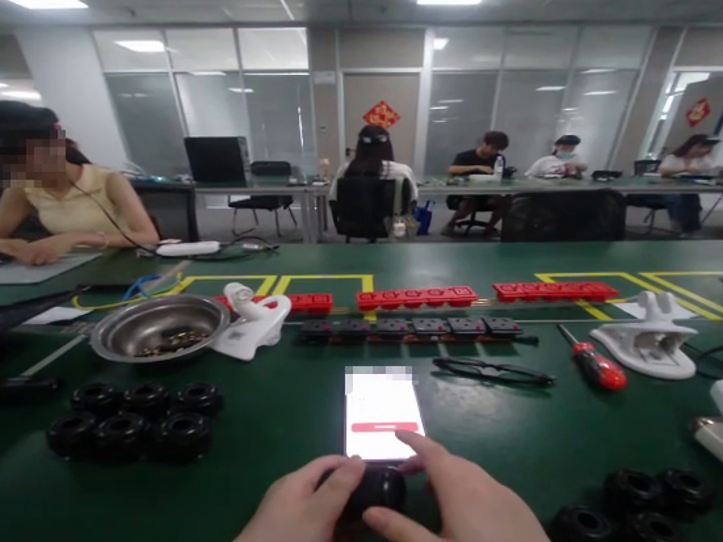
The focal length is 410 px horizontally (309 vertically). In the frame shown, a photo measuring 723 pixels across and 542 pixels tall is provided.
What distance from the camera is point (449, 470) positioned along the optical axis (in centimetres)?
24.1

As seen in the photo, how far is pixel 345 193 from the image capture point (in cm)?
259.7

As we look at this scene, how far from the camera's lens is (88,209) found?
1.288m

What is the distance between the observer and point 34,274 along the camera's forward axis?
0.927 metres

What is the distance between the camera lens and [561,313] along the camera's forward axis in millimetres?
699

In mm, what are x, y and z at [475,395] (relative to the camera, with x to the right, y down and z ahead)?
(129, 187, 444)

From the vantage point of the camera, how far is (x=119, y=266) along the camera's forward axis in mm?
1076

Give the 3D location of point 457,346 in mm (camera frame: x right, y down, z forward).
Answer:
(136, 141, 558)

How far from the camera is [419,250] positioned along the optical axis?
4.377m

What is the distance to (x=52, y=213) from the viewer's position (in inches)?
51.26

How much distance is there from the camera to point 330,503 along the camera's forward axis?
22.6 centimetres

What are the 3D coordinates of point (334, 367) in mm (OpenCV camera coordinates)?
(-33, 163, 504)
